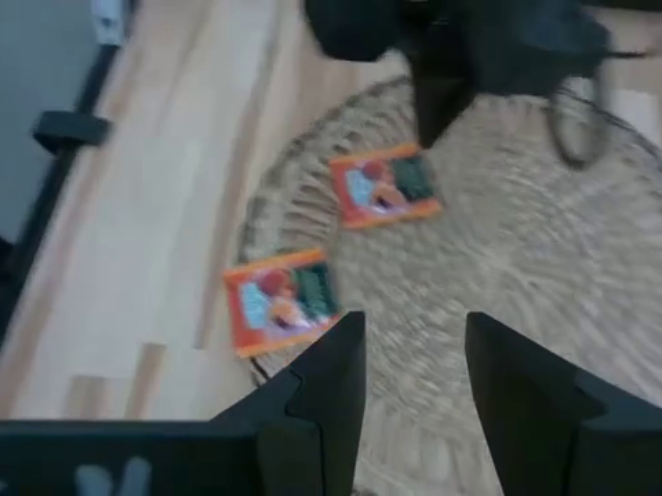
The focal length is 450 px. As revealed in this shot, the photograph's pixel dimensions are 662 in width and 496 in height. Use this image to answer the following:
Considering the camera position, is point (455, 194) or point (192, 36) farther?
point (192, 36)

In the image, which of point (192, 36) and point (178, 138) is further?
point (192, 36)

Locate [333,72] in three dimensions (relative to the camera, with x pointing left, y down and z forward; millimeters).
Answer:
(-3, -160, 410)

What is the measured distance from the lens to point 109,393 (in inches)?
12.39

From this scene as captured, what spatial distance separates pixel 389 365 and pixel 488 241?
12.0cm

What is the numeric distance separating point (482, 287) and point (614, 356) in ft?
0.336

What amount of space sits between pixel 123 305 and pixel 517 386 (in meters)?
0.321

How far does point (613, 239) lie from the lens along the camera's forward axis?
0.328 meters

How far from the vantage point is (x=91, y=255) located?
355 mm

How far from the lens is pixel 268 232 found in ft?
1.138

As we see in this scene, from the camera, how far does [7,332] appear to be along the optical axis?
33.6 centimetres

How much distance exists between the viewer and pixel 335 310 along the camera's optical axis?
1.045 ft

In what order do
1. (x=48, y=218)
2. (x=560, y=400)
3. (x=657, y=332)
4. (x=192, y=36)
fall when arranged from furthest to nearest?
1. (x=192, y=36)
2. (x=48, y=218)
3. (x=657, y=332)
4. (x=560, y=400)

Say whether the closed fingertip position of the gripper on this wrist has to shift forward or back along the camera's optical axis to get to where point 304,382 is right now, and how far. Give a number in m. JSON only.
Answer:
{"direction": "back", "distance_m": 0.037}

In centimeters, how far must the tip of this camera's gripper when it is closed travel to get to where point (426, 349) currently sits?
20.9

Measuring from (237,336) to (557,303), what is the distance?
22.8 cm

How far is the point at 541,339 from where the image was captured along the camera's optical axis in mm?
302

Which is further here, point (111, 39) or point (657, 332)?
point (111, 39)

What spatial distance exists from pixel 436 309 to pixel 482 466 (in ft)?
0.345

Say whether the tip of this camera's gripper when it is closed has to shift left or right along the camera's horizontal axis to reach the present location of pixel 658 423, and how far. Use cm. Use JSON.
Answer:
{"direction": "right", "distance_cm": 2.0}

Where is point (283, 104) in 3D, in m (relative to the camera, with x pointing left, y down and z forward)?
(0.040, -0.126, 0.399)

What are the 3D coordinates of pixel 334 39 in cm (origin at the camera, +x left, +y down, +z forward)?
(-0.2, -9.9, 21.4)

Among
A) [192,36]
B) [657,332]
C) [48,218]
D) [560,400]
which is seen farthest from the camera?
[192,36]

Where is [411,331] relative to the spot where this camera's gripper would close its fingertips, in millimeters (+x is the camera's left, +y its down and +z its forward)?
(-36, 39, 203)

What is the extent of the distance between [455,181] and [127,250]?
0.850 ft

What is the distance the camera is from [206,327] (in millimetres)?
327

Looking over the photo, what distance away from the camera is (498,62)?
0.668 feet
